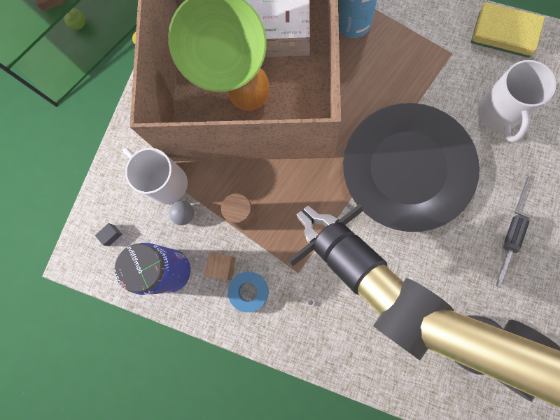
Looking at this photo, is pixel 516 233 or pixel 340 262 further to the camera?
pixel 516 233

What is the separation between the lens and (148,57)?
26.06 inches

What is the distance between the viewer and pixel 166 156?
2.219 feet

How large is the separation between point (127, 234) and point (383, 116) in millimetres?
500

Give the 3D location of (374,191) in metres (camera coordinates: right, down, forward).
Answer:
(0.162, -0.032, 0.726)

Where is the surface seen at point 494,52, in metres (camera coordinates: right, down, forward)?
(0.387, -0.284, 0.762)

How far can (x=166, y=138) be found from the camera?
65.2 cm

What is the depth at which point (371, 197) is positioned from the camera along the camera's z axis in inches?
28.40

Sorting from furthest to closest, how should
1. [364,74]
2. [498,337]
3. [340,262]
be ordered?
1. [364,74]
2. [340,262]
3. [498,337]

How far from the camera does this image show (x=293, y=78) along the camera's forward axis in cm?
77.8

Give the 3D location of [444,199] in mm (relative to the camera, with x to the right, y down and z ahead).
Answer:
(278, -17, 712)

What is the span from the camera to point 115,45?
1790 mm

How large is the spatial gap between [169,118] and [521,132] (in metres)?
0.585

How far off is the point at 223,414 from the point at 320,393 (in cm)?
35.6

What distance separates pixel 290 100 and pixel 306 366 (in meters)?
0.464

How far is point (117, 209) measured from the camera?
0.762 metres

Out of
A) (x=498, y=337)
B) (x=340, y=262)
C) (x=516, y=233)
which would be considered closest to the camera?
(x=498, y=337)

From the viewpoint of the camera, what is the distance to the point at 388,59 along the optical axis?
774mm

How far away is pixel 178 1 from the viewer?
82.3 centimetres

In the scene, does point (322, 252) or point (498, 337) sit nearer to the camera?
point (498, 337)

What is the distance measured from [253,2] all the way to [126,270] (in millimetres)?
499

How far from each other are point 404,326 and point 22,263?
5.425 feet

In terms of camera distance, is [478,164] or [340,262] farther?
[478,164]
